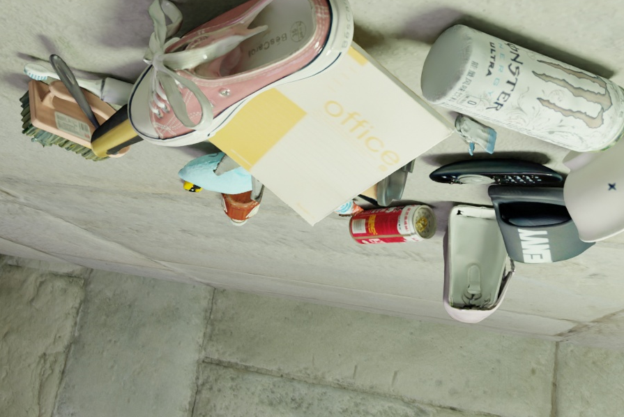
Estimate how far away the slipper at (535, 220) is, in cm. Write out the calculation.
Opposite edges: (488, 188), (594, 243)
Actual span across the view ≈ 14.6 cm
Apparent span = sqrt((594 - 488)^2 + (243 - 188)^2) = 119 px
Focal length ≈ 640 px
Depth = focal length * actual span / apparent span = 640 * 14.6 / 119 = 78.5 cm
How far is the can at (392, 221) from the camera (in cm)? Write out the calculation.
Opposite edges: (349, 227), (436, 221)
Actual span across the view ≈ 13.1 cm
Apparent span = sqrt((436 - 349)^2 + (227 - 221)^2) = 87 px
Depth = focal length * actual span / apparent span = 640 * 13.1 / 87 = 96.4 cm
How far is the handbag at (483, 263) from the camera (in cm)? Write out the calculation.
Opposite edges: (477, 205), (477, 323)
Actual span across the view ≈ 17.2 cm
Apparent span = 323 - 205 = 118 px
Depth = focal length * actual span / apparent span = 640 * 17.2 / 118 = 93.3 cm
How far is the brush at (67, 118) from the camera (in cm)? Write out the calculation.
Opposite edges: (28, 83), (116, 111)
Actual span across the view ≈ 10.7 cm
Apparent span = sqrt((116 - 28)^2 + (111 - 83)^2) = 92 px
Depth = focal length * actual span / apparent span = 640 * 10.7 / 92 = 74.4 cm
